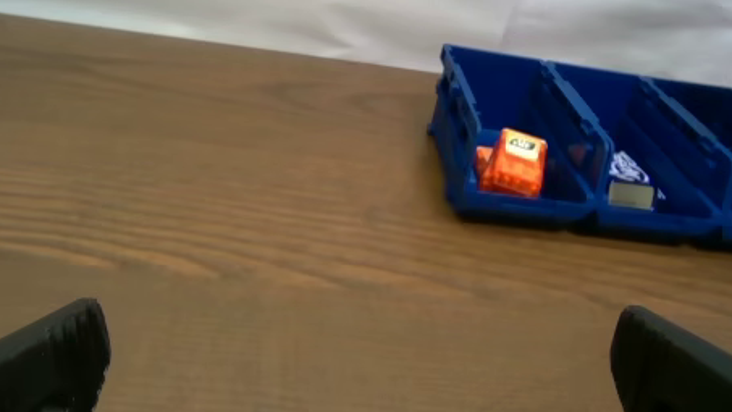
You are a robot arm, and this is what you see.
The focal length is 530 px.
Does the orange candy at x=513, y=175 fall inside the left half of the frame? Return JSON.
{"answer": "no"}
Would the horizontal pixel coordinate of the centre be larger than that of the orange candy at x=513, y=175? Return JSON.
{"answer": "no"}
